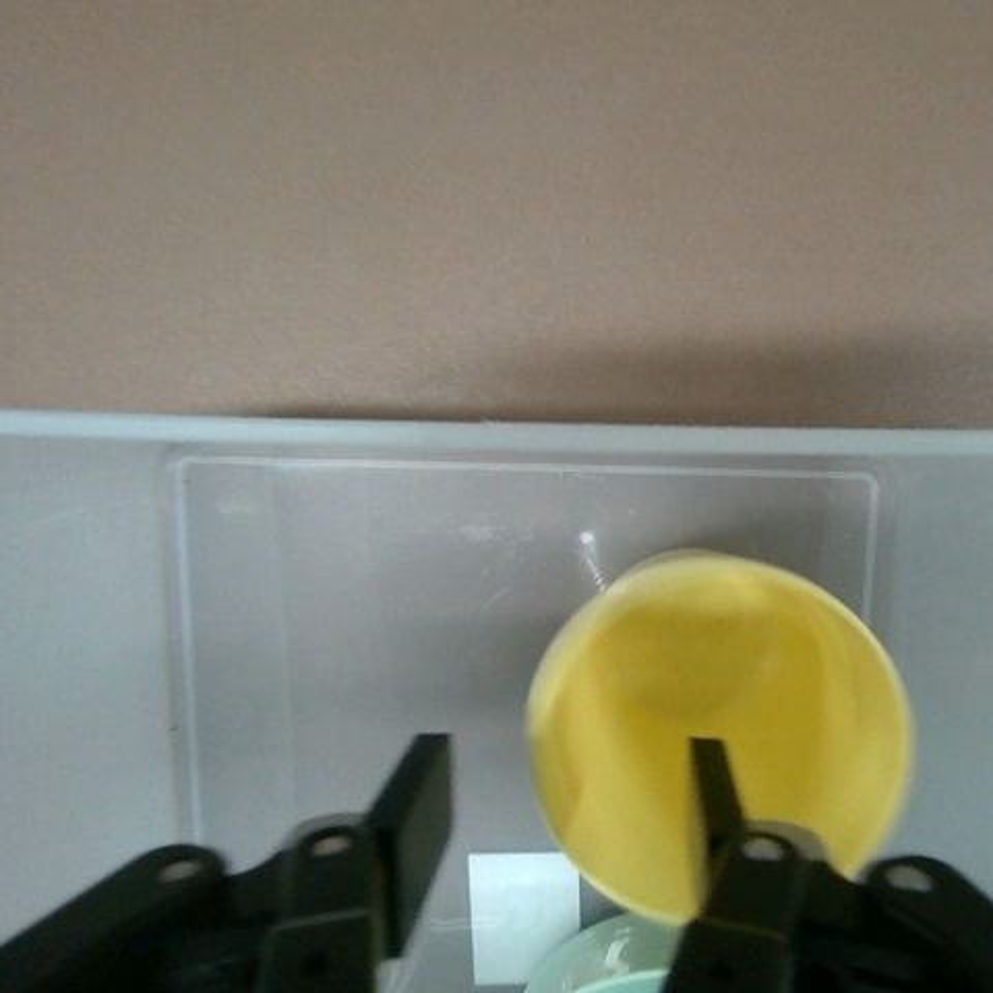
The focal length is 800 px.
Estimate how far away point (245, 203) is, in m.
0.229
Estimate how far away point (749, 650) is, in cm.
22.2
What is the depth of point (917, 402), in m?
0.236
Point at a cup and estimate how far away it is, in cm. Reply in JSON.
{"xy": [723, 704], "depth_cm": 22.5}
